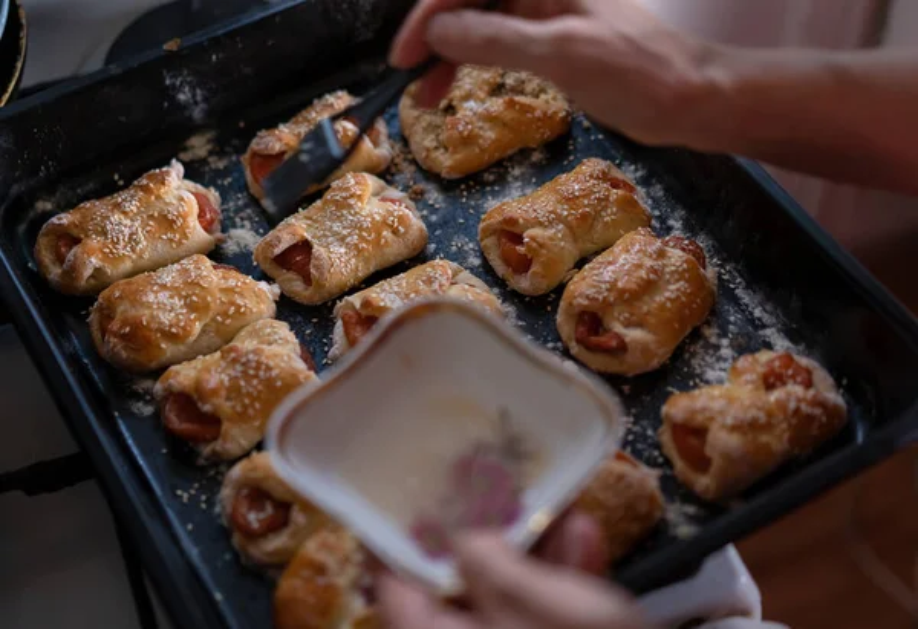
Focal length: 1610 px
distant one of the baked pastry roll at (176, 314), the white ceramic dish at (435, 423):
the baked pastry roll
true width of the white ceramic dish at (435, 423):
127 millimetres
the baked pastry roll at (176, 314) estimated length:
91 millimetres
